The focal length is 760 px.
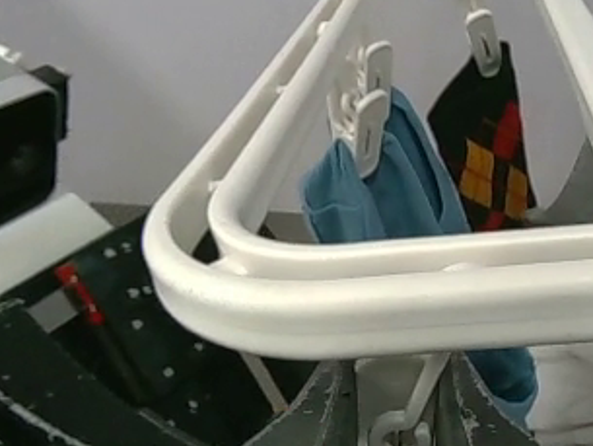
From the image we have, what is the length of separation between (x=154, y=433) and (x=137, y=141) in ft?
2.805

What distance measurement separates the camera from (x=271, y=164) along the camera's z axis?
19.0cm

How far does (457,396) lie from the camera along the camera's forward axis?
11.2 cm

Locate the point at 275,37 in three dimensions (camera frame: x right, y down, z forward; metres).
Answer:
(-0.019, -0.190, 0.807)

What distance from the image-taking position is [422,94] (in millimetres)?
786

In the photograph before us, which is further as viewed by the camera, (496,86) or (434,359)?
(496,86)

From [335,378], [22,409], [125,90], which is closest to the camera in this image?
[335,378]

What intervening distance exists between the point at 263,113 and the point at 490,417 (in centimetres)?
13.3

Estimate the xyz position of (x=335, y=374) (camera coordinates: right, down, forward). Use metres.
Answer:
(0.006, 0.025, 0.124)

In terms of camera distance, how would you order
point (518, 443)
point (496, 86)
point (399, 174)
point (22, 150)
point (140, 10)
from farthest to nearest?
point (140, 10) → point (496, 86) → point (399, 174) → point (22, 150) → point (518, 443)

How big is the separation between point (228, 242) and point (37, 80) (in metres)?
0.113

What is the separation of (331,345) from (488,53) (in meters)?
0.304

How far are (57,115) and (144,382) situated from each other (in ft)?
0.264

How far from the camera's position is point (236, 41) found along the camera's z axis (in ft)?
2.720

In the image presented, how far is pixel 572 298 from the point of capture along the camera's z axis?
4.29 inches

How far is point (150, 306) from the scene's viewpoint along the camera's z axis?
0.774ft

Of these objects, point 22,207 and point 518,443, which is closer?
point 518,443

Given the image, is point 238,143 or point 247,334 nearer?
point 247,334

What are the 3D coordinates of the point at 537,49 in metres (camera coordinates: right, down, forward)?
(0.227, -0.164, 0.700)

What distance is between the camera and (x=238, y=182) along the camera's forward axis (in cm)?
17.2

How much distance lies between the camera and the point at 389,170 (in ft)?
1.173

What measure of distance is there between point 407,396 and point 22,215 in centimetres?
15.1

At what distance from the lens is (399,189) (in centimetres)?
36.0
